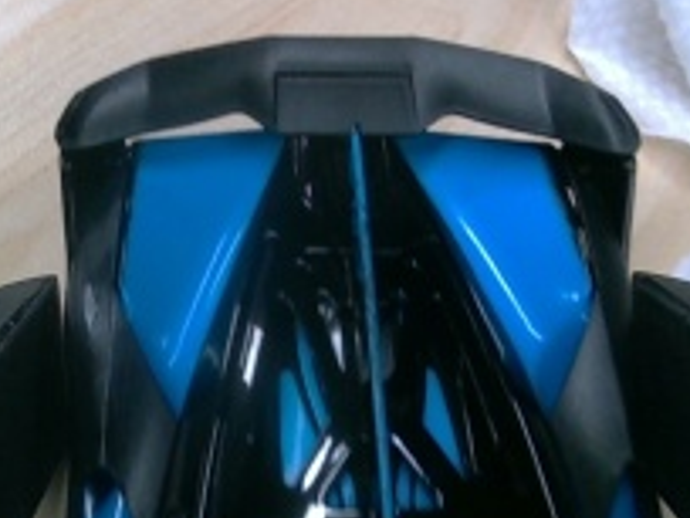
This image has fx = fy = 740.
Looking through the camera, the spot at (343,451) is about 70 mm away.
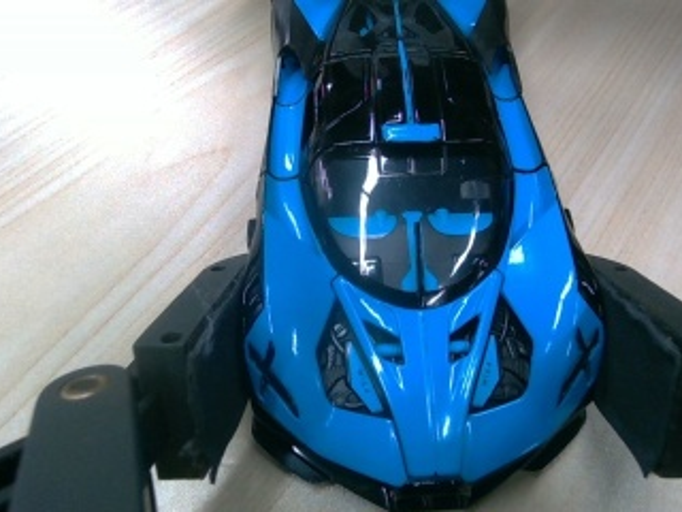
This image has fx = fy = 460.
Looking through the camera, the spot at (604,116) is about 139 mm away.
